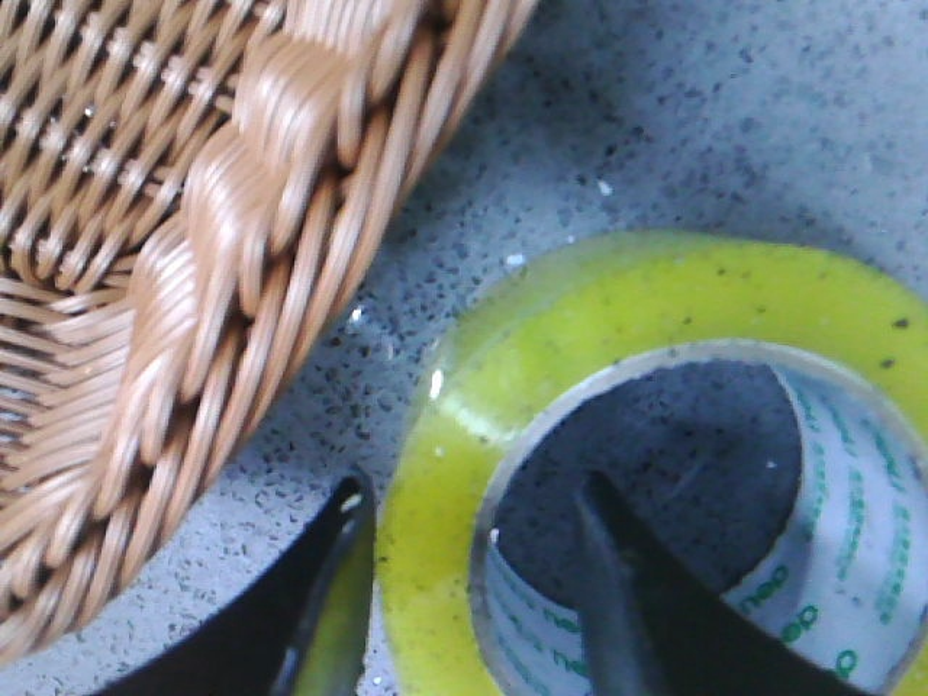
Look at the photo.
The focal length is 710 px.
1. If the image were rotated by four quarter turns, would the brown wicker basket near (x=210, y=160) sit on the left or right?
Left
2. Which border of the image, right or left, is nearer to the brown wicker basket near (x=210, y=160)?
Left
